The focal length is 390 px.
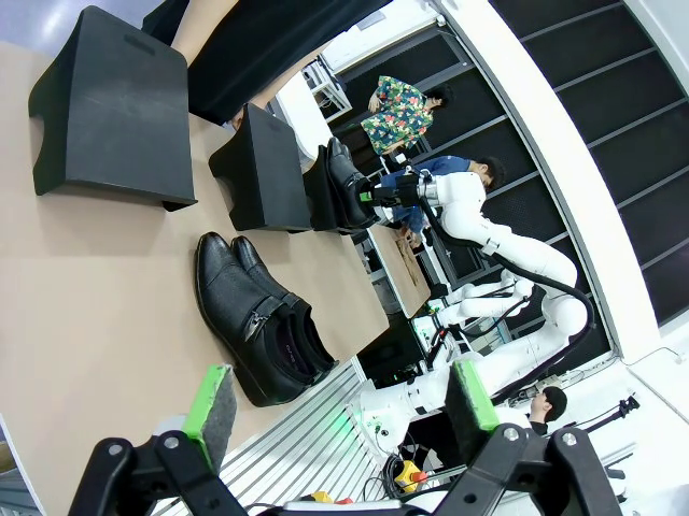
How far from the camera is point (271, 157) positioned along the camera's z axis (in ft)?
2.413

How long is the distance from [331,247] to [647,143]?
4.847m

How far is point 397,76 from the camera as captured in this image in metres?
4.867

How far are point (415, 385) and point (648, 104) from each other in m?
5.012

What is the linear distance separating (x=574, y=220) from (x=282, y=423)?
4.582 meters

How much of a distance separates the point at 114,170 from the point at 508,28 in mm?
5237

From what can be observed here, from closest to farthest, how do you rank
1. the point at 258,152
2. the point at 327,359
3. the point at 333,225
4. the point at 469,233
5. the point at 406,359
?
the point at 327,359 → the point at 258,152 → the point at 469,233 → the point at 333,225 → the point at 406,359

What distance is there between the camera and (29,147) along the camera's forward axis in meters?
0.328

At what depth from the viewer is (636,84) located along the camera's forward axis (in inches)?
140.64

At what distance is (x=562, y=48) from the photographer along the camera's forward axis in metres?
3.854

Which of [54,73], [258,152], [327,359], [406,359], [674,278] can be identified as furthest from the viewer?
[674,278]

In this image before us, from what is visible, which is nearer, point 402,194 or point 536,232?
point 402,194

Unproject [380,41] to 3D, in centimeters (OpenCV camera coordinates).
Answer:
(49.9, -305.8, 474.9)

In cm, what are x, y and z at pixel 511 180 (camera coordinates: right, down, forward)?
(212.3, -106.5, 456.3)

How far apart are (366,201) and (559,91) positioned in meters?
4.349

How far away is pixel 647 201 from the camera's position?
12.503ft

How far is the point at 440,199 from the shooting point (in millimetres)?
1025

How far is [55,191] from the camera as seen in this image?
348 millimetres

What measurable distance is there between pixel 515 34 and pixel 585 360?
427.9cm

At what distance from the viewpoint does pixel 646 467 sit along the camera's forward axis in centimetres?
204.5

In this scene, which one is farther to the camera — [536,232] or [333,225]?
[536,232]

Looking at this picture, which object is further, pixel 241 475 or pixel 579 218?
pixel 579 218

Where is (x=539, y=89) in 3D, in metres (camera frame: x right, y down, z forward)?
(2.419, -2.157, 4.077)
